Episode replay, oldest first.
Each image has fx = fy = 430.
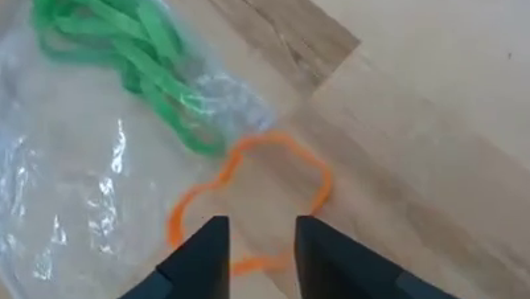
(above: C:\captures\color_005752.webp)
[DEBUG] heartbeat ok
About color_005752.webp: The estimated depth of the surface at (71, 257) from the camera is 19.0 centimeters.
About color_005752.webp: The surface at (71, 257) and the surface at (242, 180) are 9.1 centimeters apart.
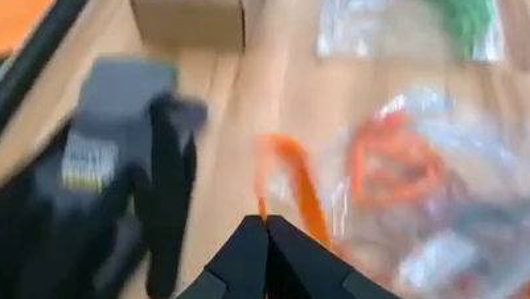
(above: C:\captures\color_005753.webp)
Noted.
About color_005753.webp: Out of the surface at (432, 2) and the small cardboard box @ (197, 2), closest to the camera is the small cardboard box @ (197, 2).
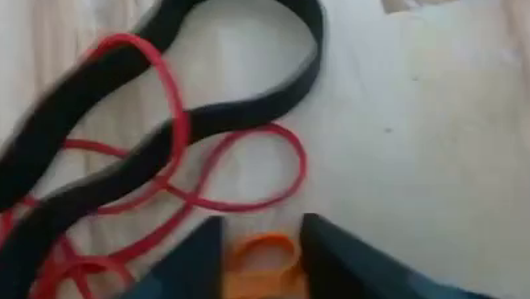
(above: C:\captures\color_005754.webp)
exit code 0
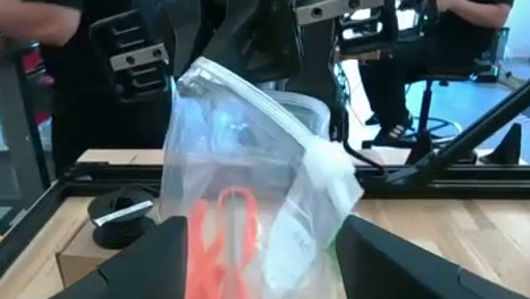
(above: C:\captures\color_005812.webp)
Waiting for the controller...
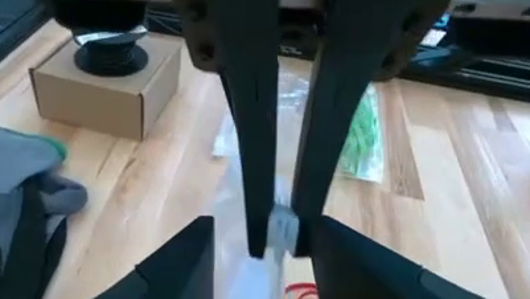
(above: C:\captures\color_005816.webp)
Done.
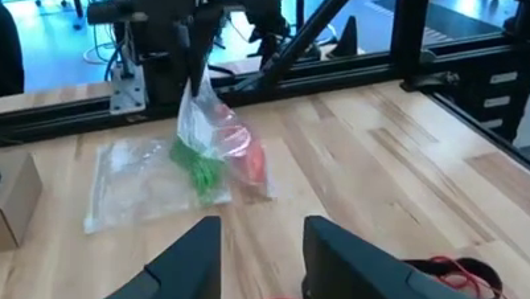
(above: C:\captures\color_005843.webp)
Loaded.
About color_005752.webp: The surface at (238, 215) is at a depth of 16.9 centimeters.
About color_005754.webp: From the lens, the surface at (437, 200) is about 10.4 centimeters away.
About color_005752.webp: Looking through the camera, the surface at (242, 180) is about 17.1 centimeters away.
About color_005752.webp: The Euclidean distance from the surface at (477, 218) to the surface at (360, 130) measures 4.8 centimeters.
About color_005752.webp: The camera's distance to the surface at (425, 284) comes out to 7.0 centimeters.
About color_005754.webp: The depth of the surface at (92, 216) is 10.7 centimeters.
